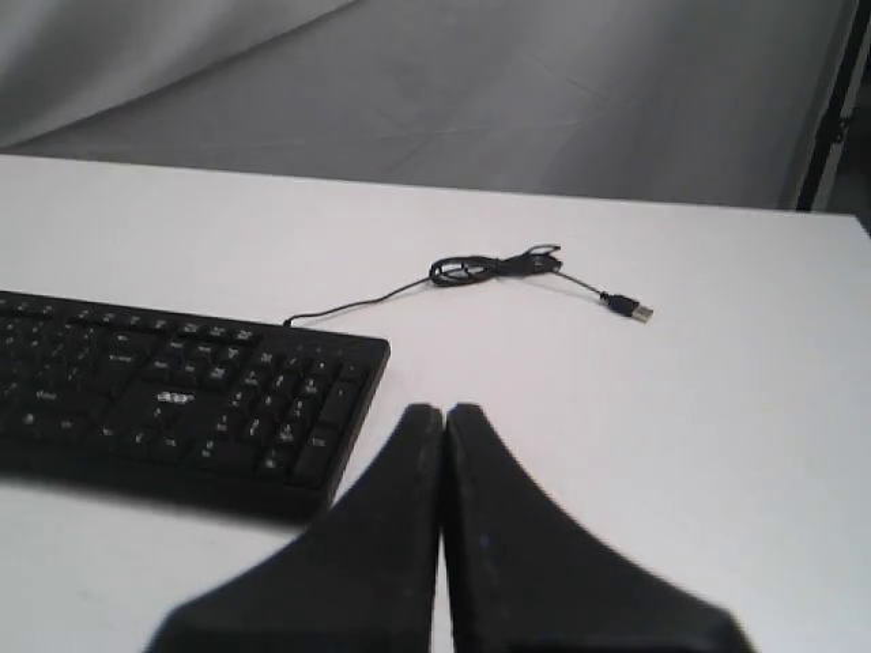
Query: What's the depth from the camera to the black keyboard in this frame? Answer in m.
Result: It's 0.395 m away.
